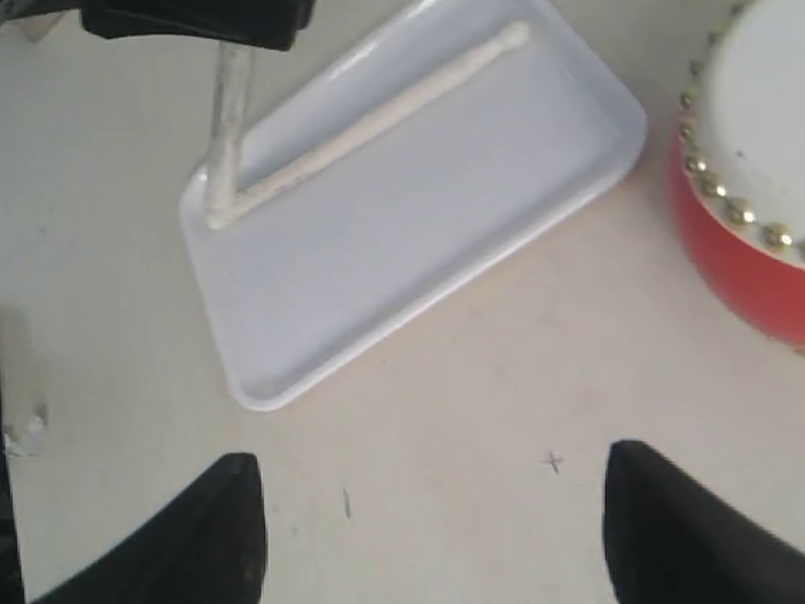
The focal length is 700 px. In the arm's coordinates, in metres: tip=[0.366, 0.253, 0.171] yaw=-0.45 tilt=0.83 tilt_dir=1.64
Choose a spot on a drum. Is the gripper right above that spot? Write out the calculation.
Drum: at (774, 173)
Spot straight below the gripper: (644, 532)
Offset right in the image: about 0.062 m
Offset up in the image: about 0.094 m
Image right, in the arm's axes = (cos(yaw), sin(yaw)) = (cos(-0.45), sin(-0.45)) = (0.900, -0.435)
Image up, in the arm's axes = (-sin(yaw), cos(yaw)) = (0.435, 0.900)
Move = offset right * image right + offset up * image up = 0.062 * (0.900, -0.435) + 0.094 * (0.435, 0.900) = (0.097, 0.058) m
New position = tip + move = (0.366, 0.253) + (0.097, 0.058) = (0.463, 0.311) m
Distance to move = sqrt(0.097^2 + 0.058^2) = 0.113 m
Lined up (within 0.02 m)? 0.113 >= 0.02, so no
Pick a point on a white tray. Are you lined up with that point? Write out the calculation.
White tray: at (320, 273)
Spot straight below the gripper: (644, 532)
Offset right in the image: about -0.169 m
Offset up in the image: about 0.141 m
Image right, in the arm's axes = (cos(yaw), sin(yaw)) = (cos(-0.45), sin(-0.45)) = (0.900, -0.435)
Image up, in the arm's axes = (-sin(yaw), cos(yaw)) = (0.435, 0.900)
Move = offset right * image right + offset up * image up = -0.169 * (0.900, -0.435) + 0.141 * (0.435, 0.900) = (-0.091, 0.200) m
New position = tip + move = (0.366, 0.253) + (-0.091, 0.200) = (0.275, 0.453) m
Distance to move = sqrt((-0.091)^2 + 0.200^2) = 0.220 m
Lined up (within 0.02 m)? 0.220 >= 0.02, so no
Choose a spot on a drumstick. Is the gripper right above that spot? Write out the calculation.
Drumstick: at (514, 34)
Spot straight below the gripper: (644, 532)
Offset right in the image: about -0.047 m
Offset up in the image: about 0.261 m
Image right, in the arm's axes = (cos(yaw), sin(yaw)) = (cos(-0.45), sin(-0.45)) = (0.900, -0.435)
Image up, in the arm's axes = (-sin(yaw), cos(yaw)) = (0.435, 0.900)
Move = offset right * image right + offset up * image up = -0.047 * (0.900, -0.435) + 0.261 * (0.435, 0.900) = (0.071, 0.255) m
New position = tip + move = (0.366, 0.253) + (0.071, 0.255) = (0.437, 0.508) m
Distance to move = sqrt(0.071^2 + 0.255^2) = 0.265 m
Lined up (within 0.02 m)? 0.265 >= 0.02, so no
